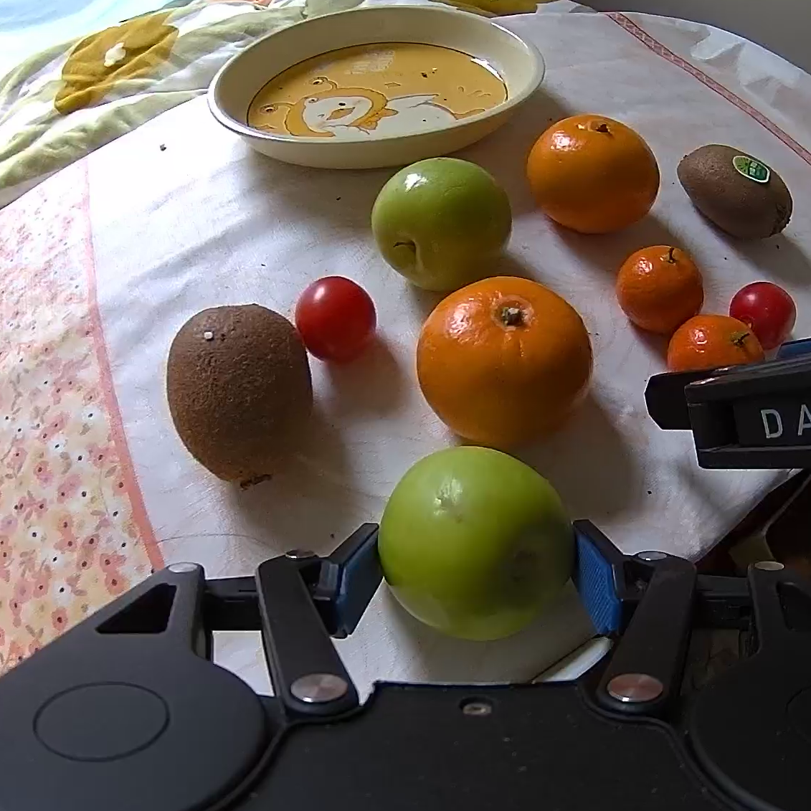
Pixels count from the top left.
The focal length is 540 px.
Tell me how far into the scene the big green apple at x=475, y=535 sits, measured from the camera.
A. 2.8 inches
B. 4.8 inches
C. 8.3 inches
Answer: B
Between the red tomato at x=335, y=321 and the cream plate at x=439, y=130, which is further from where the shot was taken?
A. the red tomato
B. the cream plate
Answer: B
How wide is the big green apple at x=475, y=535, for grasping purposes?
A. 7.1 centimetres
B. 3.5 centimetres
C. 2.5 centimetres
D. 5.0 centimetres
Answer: D
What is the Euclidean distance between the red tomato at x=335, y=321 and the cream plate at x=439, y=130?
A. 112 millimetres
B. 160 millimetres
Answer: A
